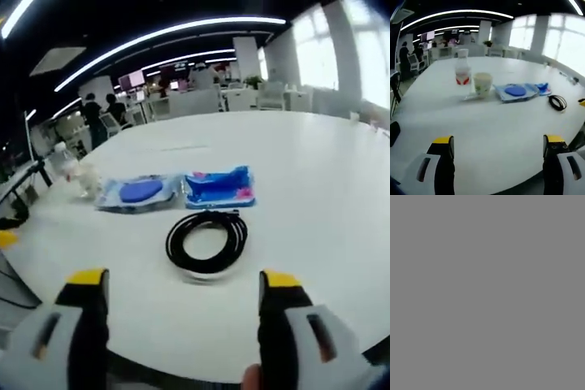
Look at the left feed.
Find the depth of the blue packet at (218, 187). Answer: 0.33 metres
Between the surface at (206, 84) and the disc bag at (136, 192), which is nearer the lens? Answer: the disc bag at (136, 192)
Depth to the surface at (300, 107), please. Answer: 2.31 metres
